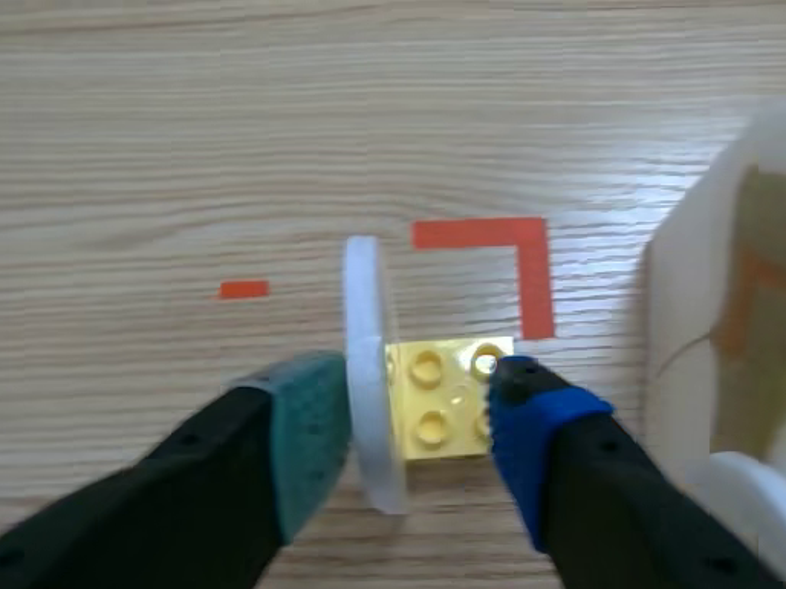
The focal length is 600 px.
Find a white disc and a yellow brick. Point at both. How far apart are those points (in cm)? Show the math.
White disc: pixel (369, 378), depth ≈ 12.0 cm
Yellow brick: pixel (442, 395), depth ≈ 16.0 cm
Gap across the image ≈ 1.4 cm
Depth gap = 16.0 - 12.0 = 4.0 cm
Total distance = √(gap across the image² + depth gap²) = √(1.4² + 4.0²) = 4.2 cm
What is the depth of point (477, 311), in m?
0.197
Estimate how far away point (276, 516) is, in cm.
9.8
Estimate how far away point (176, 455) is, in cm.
7.8
